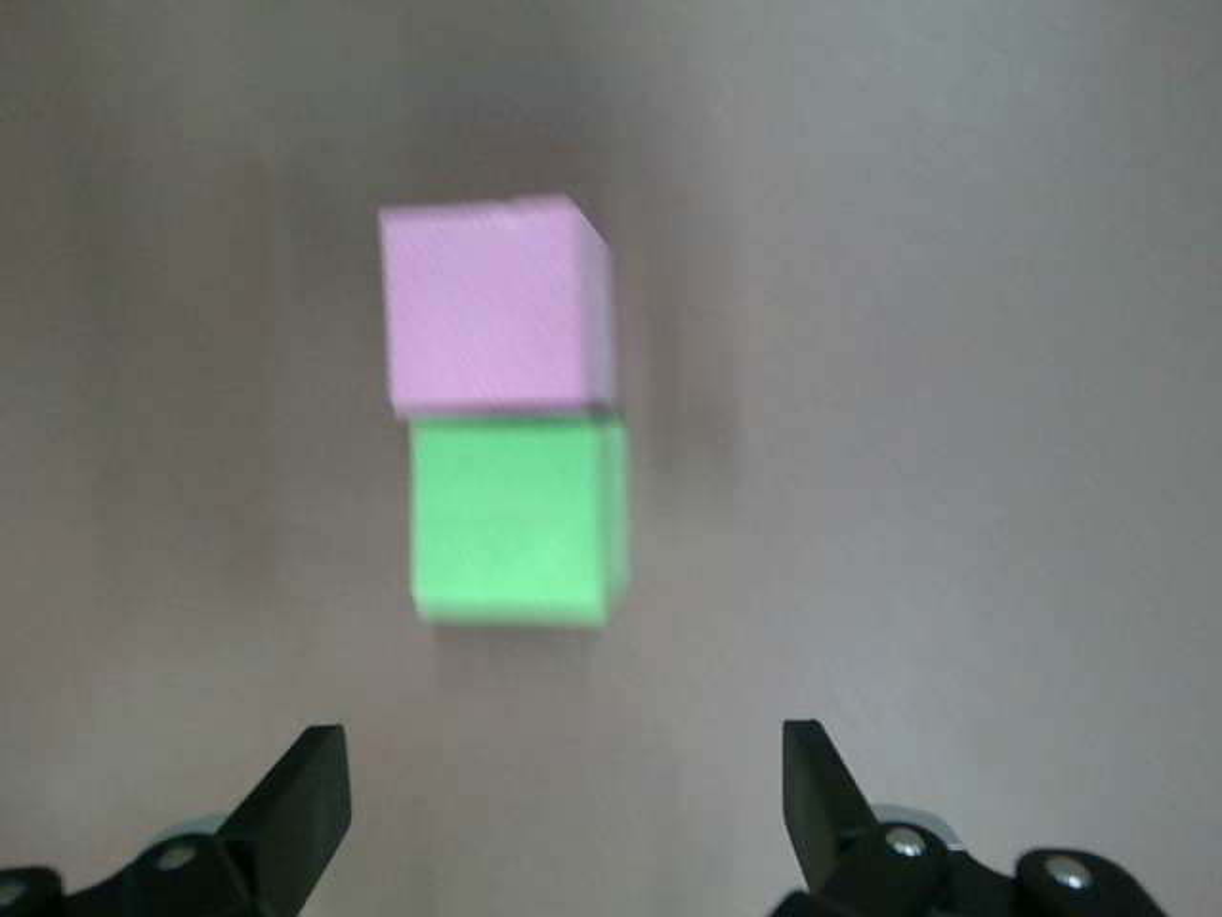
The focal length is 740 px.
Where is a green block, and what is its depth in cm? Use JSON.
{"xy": [520, 497], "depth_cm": 22.8}
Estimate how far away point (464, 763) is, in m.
0.300
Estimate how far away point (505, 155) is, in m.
0.280
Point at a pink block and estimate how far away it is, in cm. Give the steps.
Position in the image: (499, 287)
Edge pixels: (493, 203), (503, 409)
Apparent size = sqrt((503 - 493)**2 + (409 - 203)**2) = 206 px
Actual size ~ 6.1 cm
Distance = focal length * actual size / apparent size = 740 * 6.1 / 206 = 21.9 cm
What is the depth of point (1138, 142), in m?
0.250
